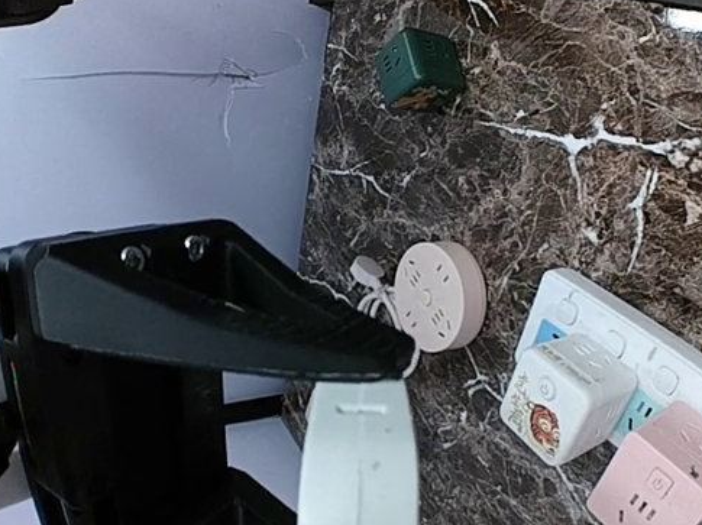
Q1. 0.1 m — is the spot at pixel <582, 376> closer than that to the camera?
A1. no

Q2. When you look at this picture and think about how far things are from the camera, which would you say is nearer, the spot at pixel <378, 214> or the spot at pixel <337, 464>?
A2. the spot at pixel <337, 464>

Q3. Between the spot at pixel <194, 314> and the spot at pixel <641, 366>, how much farther out is the latter?
A3. 0.172 m

